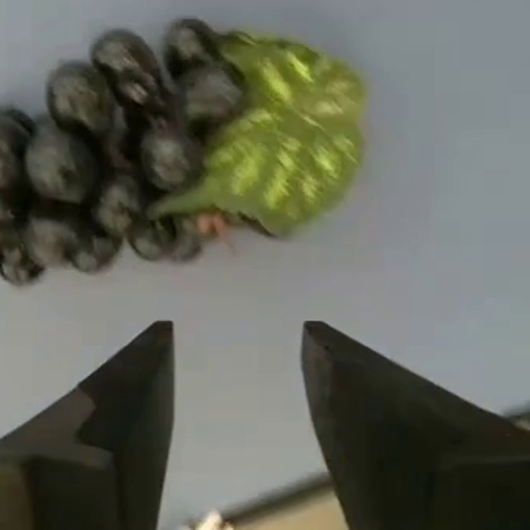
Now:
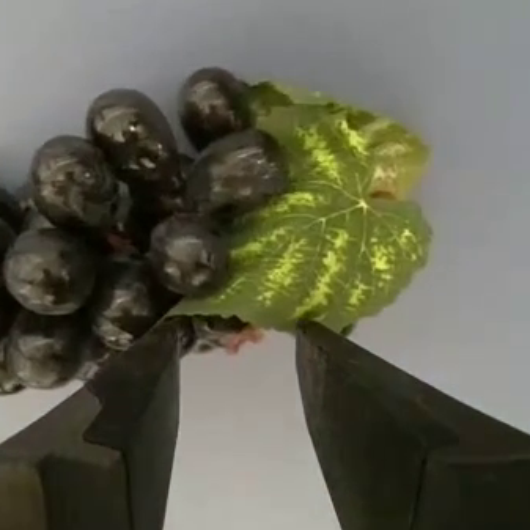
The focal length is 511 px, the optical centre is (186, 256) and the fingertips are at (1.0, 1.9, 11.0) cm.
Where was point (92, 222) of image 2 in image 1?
[95, 128]
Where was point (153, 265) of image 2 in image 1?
[143, 166]
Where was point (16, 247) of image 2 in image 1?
[36, 143]
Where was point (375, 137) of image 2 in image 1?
[322, 76]
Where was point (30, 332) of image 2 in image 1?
[44, 218]
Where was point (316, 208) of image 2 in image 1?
[273, 124]
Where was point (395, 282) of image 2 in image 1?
[341, 180]
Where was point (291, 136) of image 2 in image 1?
[252, 67]
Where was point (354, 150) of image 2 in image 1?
[302, 78]
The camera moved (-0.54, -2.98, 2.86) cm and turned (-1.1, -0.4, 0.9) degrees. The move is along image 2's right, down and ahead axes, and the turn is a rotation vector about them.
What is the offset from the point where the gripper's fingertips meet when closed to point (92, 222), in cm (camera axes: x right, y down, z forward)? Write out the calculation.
Same point in image 1: (95, 128)
Lens distortion: small
With the camera's turn undone = (95, 128) rotated by (1.1, 0.4, -0.9) degrees = (96, 119)
Parallax in y = 119 - 222 = -103 px
Pixels from centre = 119 - 256 = -137 px
Depth = (focal length * move down - pixels from centre * move ahead) / parallax = (511 * (-2.98) - (-137) * 2.86) / (-103) = (-1522.78 - (-391.82)) / (-103) = -1130.96 / (-103) = 11.0 cm
Right of the camera = (x - centre x) * depth / focal length = (92 - 186) * 11.0 / 511 = -2.0 cm
Down from the camera = (y - centre y) * depth / focal length = (222 - 256) * 11.0 / 511 = -0.7 cm
From the fingertips = (right, down, depth) - fingertips = (-2.0, -0.7, 11.0) - (1.0, 1.9, 11.0) = (-3.0, -2.6, 0.0) cm
If I closed now, would that point be between the fingertips? no
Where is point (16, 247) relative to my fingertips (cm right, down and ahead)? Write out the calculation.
Same point in image 1: (36, 143)
Lens distortion: small
With the camera's turn undone = (36, 143) rotated by (1.1, 0.4, -0.9) degrees = (37, 135)
Parallax in y = 135 - 247 = -112 px
Pixels from centre = 135 - 256 = -121 px
Depth = (focal length * move down - pixels from centre * move ahead) / parallax = (511 * (-2.98) - (-121) * 2.86) / (-112) = (-1522.78 - (-346.06)) / (-112) = -1176.72 / (-112) = 10.5 cm
Right of the camera = (x - centre x) * depth / focal length = (16 - 186) * 10.5 / 511 = -3.5 cm
Down from the camera = (y - centre y) * depth / focal length = (247 - 256) * 10.5 / 511 = -0.2 cm
From the fingertips = (right, down, depth) - fingertips = (-3.5, -0.2, 10.5) - (1.0, 1.9, 11.0) = (-4.5, -2.1, -0.5) cm
If I closed now, would that point be between the fingertips? no
